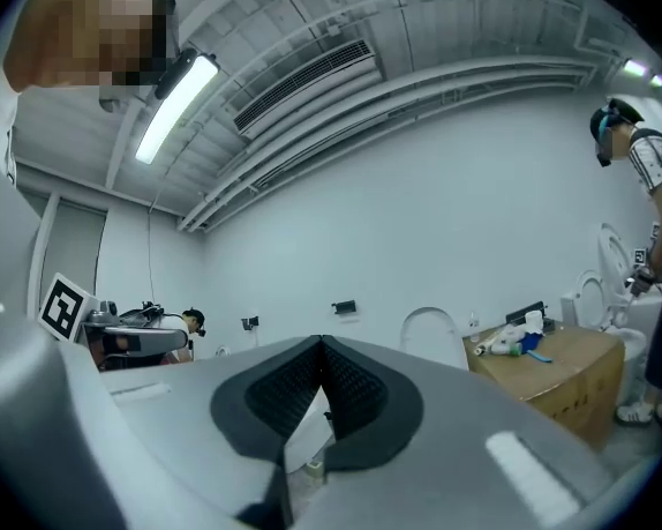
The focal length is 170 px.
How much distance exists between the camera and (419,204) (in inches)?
47.28

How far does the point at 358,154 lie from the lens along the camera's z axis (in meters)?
1.45

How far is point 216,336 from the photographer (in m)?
2.08

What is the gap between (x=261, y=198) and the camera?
1.93m

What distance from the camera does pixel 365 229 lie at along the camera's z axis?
1.37 metres

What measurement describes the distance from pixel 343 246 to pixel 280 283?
2.371 ft

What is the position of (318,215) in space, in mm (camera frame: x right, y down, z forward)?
(-113, -460, 1566)

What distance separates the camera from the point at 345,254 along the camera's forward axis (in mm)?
1426

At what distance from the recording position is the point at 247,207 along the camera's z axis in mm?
2027

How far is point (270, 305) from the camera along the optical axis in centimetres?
170.5

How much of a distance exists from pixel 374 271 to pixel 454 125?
151.2cm

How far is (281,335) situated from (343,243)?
3.485 feet

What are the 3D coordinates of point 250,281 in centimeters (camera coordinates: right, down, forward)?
(-90.0, 19.1, 185.6)

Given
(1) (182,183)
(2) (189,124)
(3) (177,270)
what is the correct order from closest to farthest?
1. (2) (189,124)
2. (1) (182,183)
3. (3) (177,270)

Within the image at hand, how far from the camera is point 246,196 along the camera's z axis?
1.96 metres

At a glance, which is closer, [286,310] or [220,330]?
[286,310]

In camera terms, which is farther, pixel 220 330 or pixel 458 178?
pixel 220 330

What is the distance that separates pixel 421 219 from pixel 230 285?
219.7 cm

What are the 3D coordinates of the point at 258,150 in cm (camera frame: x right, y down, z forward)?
(-64.8, -101.5, 129.9)

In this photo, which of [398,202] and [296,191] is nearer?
[398,202]

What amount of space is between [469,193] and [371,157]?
2.888ft

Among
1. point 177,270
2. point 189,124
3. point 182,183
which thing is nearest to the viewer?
point 189,124

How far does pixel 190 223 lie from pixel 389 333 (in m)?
2.83
